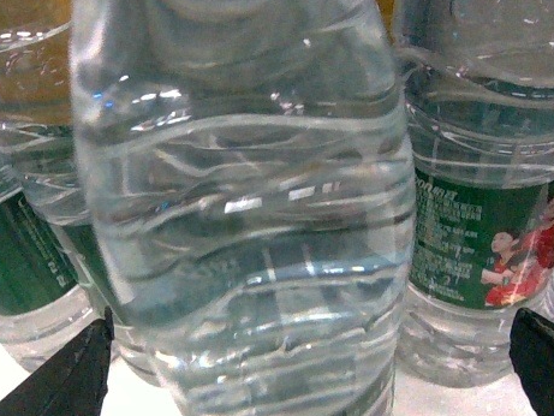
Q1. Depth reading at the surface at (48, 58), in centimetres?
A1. 13.5

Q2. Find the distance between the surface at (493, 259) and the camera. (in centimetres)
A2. 15.4

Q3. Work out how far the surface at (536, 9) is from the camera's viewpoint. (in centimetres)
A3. 11.5

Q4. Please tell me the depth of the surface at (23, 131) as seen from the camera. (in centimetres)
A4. 14.3

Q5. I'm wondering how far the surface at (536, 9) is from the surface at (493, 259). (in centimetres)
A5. 7.4

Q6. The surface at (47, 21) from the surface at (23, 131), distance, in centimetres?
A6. 3.3

